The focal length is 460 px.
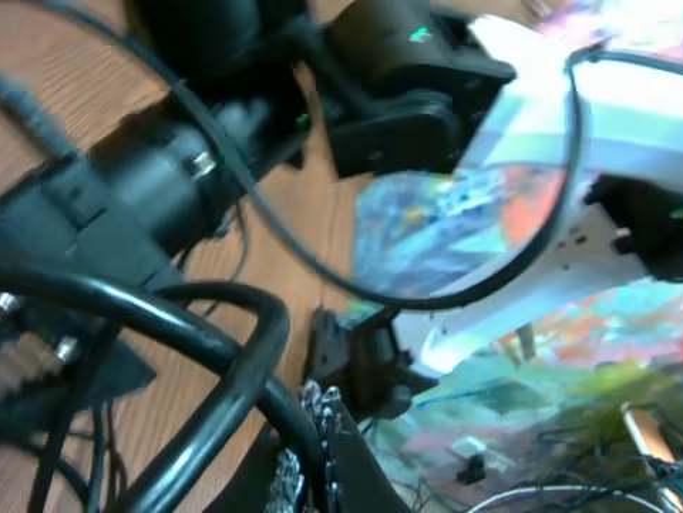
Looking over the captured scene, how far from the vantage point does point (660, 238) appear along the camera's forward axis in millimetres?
321

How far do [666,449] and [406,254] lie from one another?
0.895 metres

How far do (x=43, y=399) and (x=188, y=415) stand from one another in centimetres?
33.0

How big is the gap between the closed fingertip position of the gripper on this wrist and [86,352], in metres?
0.076

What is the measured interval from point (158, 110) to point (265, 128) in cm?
4.5

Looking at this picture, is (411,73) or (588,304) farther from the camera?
(588,304)

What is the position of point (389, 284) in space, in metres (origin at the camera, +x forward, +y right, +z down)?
(1.163, 0.117, 0.069)

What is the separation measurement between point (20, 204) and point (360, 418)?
376 mm

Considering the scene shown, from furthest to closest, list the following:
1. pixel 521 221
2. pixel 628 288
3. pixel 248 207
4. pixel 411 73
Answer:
pixel 628 288, pixel 521 221, pixel 248 207, pixel 411 73

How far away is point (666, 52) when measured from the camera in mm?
802

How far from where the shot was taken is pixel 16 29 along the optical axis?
22.92 inches

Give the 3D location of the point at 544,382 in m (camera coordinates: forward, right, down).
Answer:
(1.344, 0.577, 0.359)

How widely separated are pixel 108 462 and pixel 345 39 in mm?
359

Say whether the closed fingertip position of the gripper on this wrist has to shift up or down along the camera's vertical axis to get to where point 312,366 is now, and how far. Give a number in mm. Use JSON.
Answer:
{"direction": "down", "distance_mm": 98}

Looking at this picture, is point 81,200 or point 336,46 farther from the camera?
point 336,46

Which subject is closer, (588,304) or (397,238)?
(397,238)

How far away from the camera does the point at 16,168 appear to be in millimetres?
462

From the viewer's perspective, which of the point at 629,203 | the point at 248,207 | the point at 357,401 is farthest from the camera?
the point at 248,207

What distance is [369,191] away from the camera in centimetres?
101.1

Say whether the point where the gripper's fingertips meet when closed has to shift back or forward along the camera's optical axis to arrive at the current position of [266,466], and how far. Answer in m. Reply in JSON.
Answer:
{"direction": "back", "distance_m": 0.030}

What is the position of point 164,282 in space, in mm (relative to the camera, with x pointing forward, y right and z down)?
(151, -59, 9)

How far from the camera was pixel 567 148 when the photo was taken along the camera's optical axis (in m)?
0.243

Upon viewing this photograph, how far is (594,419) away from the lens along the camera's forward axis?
4.647 feet

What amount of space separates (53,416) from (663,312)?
4.390 ft

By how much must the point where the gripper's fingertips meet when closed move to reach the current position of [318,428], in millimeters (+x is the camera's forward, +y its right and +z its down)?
(-16, 2, -4)

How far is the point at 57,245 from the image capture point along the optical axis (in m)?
0.124

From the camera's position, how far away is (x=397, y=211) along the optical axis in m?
1.037
